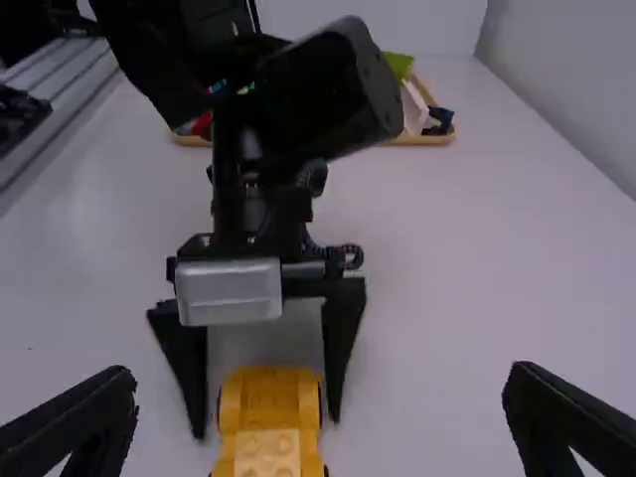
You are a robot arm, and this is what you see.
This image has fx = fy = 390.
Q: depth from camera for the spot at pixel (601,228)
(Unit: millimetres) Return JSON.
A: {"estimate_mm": 404}
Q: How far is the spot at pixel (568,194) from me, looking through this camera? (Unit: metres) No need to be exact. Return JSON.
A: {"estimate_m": 0.45}
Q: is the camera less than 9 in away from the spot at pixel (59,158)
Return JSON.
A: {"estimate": false}
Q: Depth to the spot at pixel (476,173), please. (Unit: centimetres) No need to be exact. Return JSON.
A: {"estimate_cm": 47}
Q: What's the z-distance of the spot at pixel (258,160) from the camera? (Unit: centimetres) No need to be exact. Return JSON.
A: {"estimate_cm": 20}
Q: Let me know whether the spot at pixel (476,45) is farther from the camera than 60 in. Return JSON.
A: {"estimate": false}
